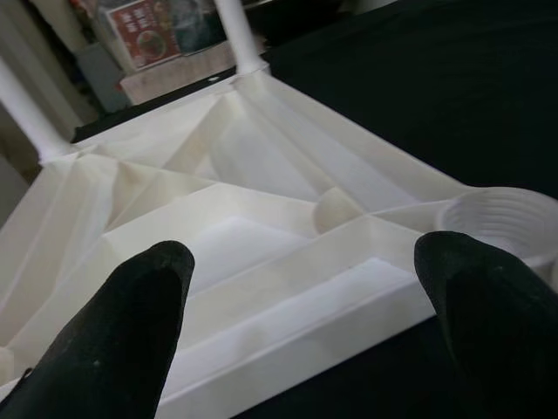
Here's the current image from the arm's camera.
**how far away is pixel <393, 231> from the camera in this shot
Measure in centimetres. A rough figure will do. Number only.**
18

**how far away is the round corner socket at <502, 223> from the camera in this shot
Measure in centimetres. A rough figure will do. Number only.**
16

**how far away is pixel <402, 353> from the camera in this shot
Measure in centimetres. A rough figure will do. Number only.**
17

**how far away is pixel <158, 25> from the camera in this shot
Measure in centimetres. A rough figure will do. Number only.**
106

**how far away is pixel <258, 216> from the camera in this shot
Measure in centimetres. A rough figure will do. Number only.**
26

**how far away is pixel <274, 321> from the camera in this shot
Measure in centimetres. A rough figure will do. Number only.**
18

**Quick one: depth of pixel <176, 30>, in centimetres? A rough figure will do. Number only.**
106

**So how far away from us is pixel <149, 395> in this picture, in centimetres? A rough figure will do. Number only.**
7

